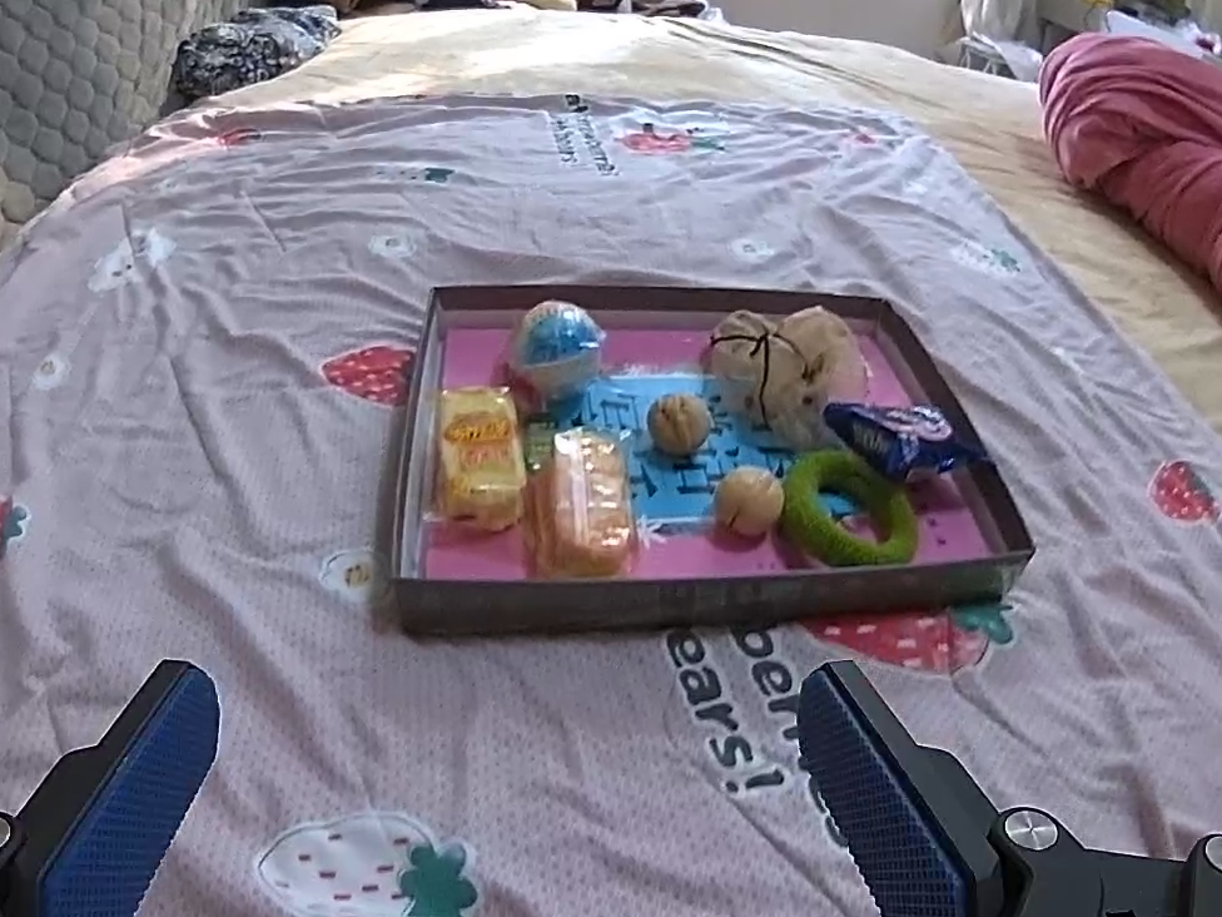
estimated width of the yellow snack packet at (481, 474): 3.9cm
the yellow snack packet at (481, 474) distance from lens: 35.8cm
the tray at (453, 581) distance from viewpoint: 30.8cm
